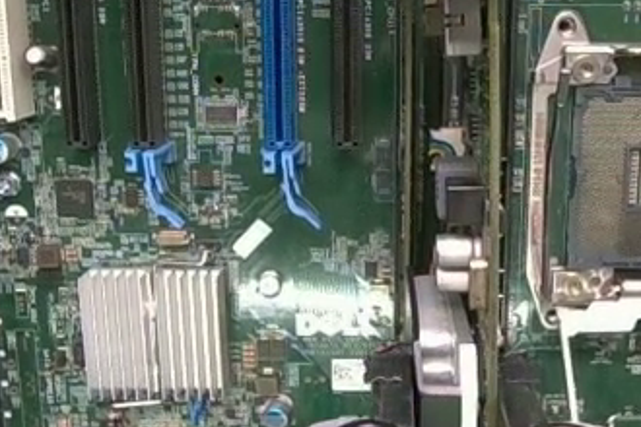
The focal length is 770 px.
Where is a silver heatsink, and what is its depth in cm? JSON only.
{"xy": [152, 321], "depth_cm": 24.3}
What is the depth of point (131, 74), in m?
0.232
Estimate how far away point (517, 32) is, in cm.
23.4
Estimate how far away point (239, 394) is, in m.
0.256
